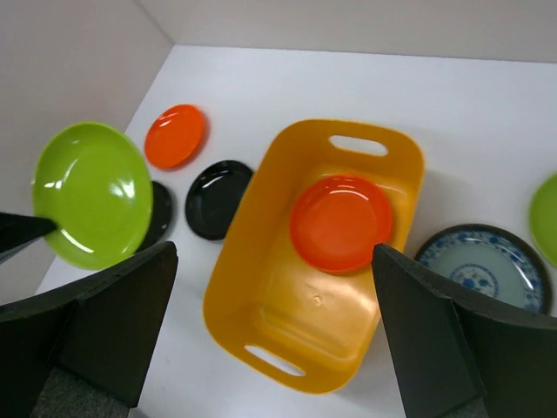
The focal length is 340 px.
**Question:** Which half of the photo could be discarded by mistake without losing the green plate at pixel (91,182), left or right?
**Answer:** right

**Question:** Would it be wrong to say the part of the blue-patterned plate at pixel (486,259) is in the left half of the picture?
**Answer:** yes

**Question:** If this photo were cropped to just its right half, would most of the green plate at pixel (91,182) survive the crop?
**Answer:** no

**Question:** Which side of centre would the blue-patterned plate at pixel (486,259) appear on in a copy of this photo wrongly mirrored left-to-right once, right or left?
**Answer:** left

